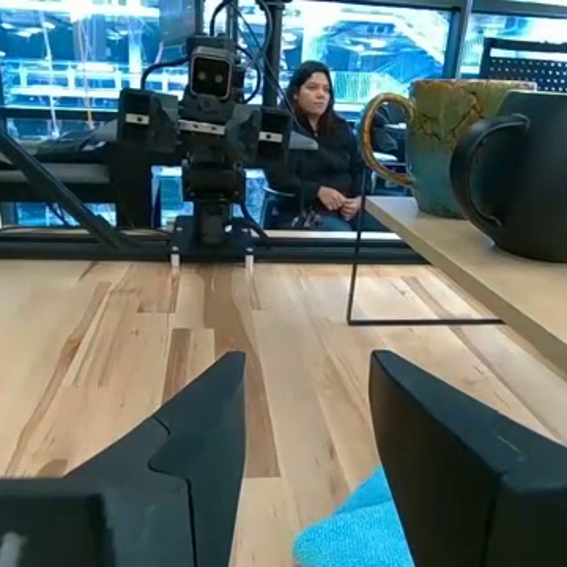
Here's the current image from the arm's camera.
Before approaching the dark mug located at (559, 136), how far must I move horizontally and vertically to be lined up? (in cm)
right: 16.6; up: 3.2

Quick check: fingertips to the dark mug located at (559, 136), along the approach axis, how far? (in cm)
22.2

